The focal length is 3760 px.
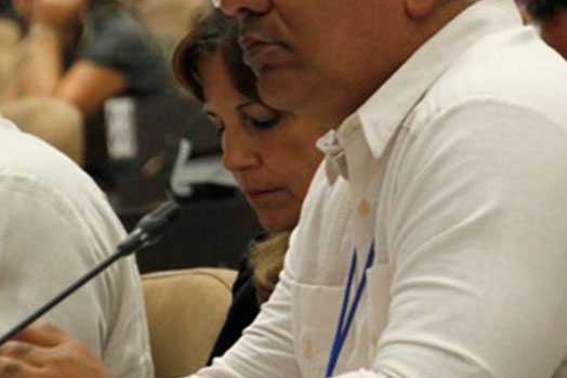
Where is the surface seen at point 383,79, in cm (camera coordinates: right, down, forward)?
(10, -11, 388)

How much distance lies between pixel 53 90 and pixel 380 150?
10364 millimetres

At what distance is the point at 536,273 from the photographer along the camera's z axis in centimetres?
337

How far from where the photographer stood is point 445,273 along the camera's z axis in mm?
3394

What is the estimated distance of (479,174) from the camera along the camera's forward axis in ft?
11.3

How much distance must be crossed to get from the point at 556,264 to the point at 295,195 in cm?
212

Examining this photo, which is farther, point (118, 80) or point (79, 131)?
point (118, 80)

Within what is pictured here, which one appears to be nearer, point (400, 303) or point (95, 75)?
point (400, 303)

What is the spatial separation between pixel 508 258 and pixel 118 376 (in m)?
2.06

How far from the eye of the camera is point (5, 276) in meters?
5.11

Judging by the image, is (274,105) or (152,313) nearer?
(274,105)

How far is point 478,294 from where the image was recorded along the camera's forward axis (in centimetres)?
334

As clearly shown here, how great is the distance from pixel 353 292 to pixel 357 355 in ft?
0.36

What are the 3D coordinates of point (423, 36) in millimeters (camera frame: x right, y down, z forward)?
(144, -157, 3873)

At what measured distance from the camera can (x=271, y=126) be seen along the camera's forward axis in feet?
18.1

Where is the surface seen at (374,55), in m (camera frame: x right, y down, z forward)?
(0.09, -0.14, 3.85)

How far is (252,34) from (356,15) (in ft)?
0.45

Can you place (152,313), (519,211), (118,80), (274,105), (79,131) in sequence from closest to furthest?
(519,211) < (274,105) < (152,313) < (79,131) < (118,80)

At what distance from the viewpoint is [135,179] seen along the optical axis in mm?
11071

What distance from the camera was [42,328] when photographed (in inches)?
146

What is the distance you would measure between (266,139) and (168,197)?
3.80 m

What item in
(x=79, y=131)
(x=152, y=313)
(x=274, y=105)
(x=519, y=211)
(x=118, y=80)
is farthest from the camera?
(x=118, y=80)

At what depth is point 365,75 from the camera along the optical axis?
152 inches
